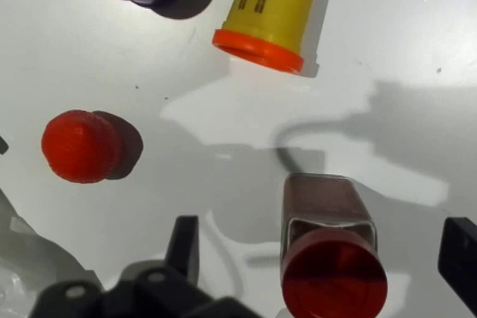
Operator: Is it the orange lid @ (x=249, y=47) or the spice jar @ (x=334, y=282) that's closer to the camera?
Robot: spice jar
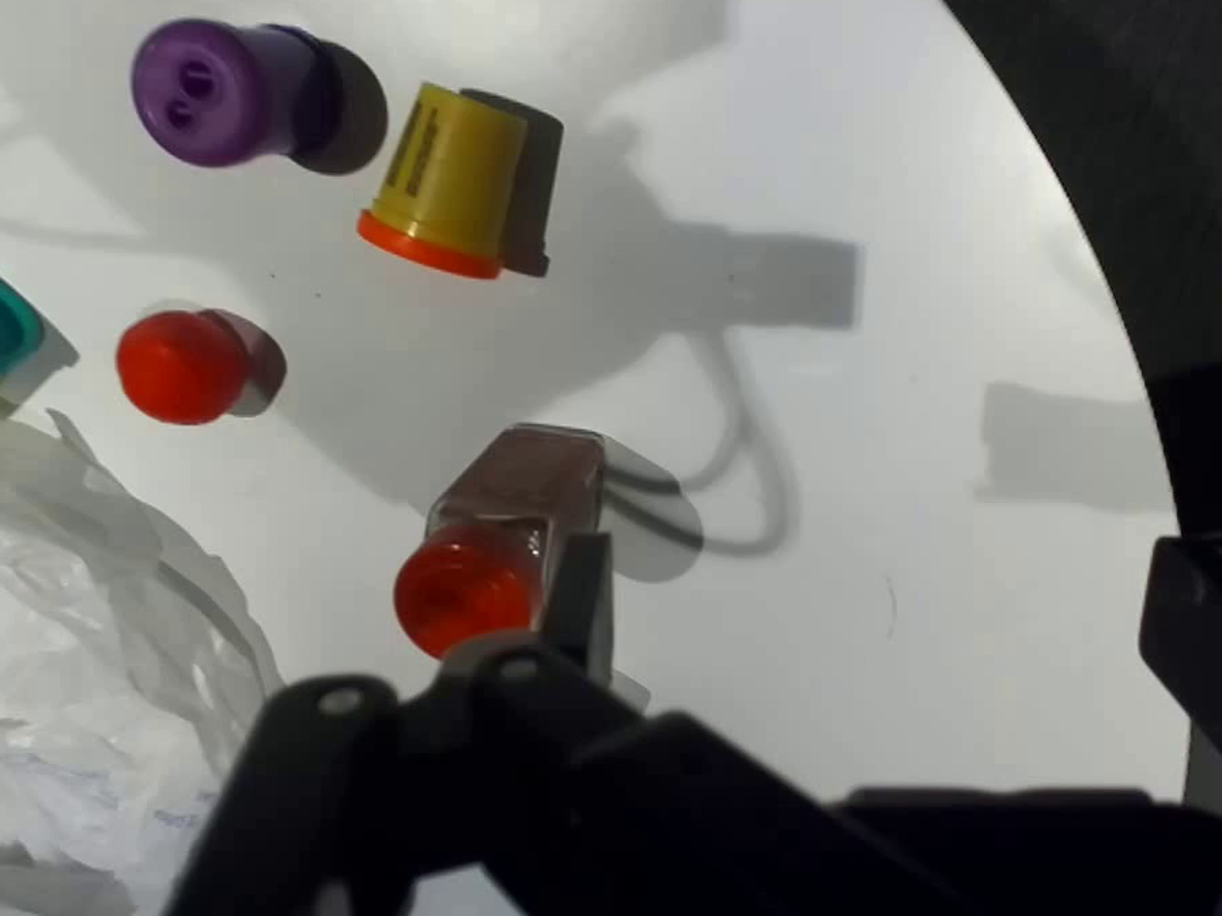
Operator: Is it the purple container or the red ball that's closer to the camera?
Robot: purple container
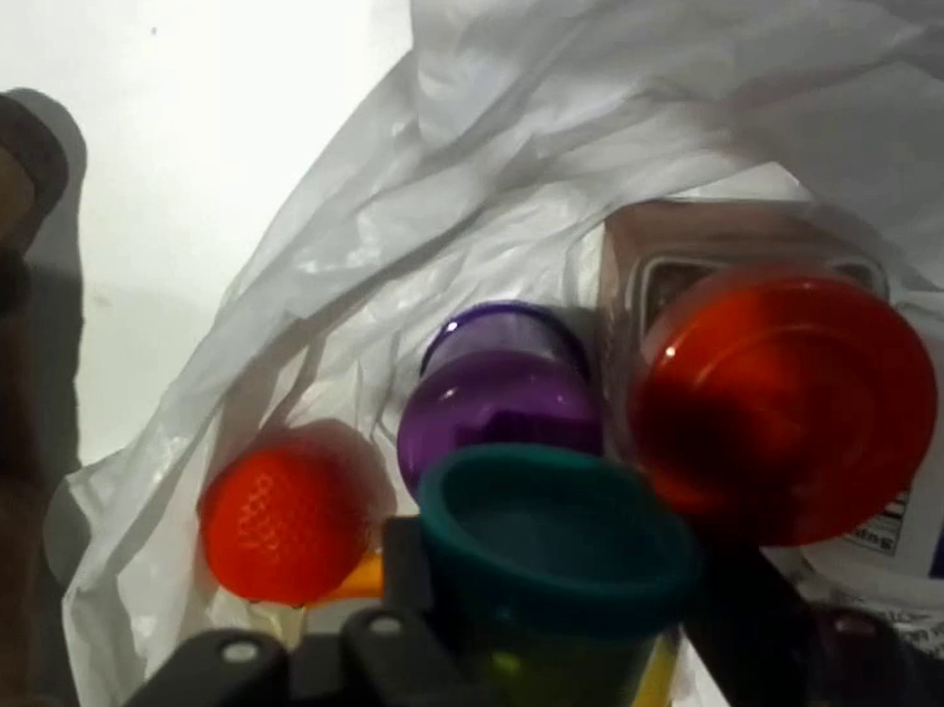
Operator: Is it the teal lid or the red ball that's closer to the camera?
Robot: teal lid
